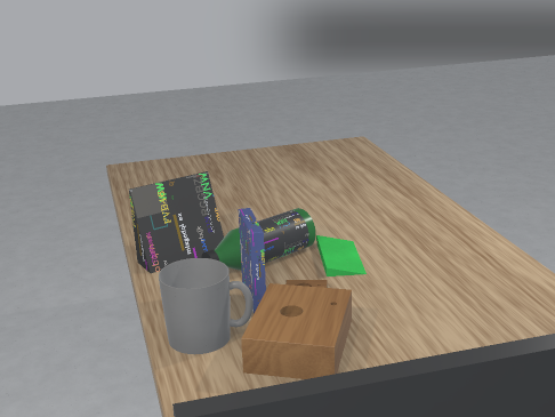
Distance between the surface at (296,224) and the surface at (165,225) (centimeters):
21.1
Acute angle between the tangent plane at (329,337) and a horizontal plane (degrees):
1
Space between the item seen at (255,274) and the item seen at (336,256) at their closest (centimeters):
11.3
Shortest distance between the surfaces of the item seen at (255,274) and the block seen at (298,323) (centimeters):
0.6
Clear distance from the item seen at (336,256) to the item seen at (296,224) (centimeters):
0.8
